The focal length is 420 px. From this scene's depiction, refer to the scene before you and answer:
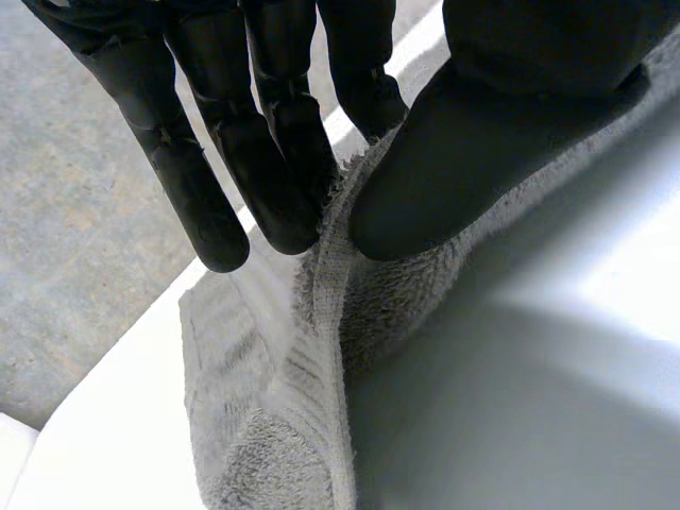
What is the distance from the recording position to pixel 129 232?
58.8 cm

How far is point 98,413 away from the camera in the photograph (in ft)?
1.400

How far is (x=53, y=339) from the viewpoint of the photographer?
56.5cm

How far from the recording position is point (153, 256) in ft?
1.989

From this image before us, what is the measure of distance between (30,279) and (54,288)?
2.9 cm

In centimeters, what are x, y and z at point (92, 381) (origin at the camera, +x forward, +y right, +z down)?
(53.4, -32.0, 16.0)

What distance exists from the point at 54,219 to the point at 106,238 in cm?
6.5

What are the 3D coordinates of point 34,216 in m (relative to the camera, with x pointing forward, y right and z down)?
(0.536, -0.398, -0.055)

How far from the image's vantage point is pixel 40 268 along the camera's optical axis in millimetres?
547

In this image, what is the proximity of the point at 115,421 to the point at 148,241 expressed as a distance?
29.1 centimetres

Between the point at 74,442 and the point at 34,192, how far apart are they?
32.2 cm

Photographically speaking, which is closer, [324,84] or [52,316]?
[52,316]

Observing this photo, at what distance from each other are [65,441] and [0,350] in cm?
20.0

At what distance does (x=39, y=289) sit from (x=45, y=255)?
0.046 metres

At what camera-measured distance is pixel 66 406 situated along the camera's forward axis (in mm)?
542

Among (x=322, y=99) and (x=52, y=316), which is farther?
(x=322, y=99)

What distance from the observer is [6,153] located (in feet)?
1.690

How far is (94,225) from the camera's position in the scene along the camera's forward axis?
0.568 meters

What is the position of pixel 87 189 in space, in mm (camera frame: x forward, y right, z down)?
(558, -341, -93)

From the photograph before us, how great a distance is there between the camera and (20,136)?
519 millimetres
